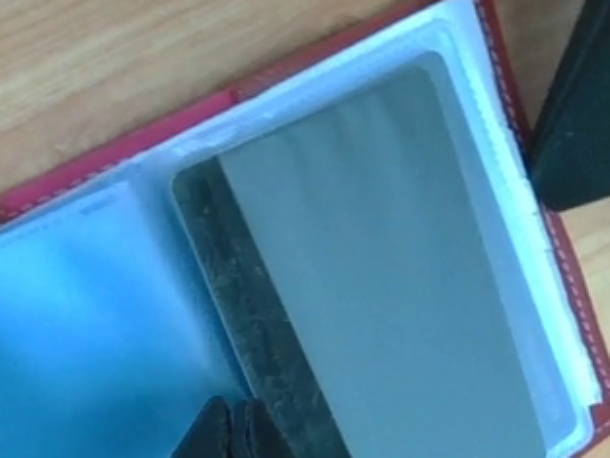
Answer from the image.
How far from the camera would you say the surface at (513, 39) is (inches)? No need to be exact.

It's 7 in away.

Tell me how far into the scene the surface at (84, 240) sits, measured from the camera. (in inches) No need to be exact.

Estimated at 6 in.

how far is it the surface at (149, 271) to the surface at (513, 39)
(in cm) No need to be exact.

The distance is about 9 cm.

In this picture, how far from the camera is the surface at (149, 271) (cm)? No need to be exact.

It's about 14 cm away.

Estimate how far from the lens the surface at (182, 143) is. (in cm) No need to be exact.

Roughly 15 cm from the viewpoint.

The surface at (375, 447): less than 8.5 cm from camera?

Nope

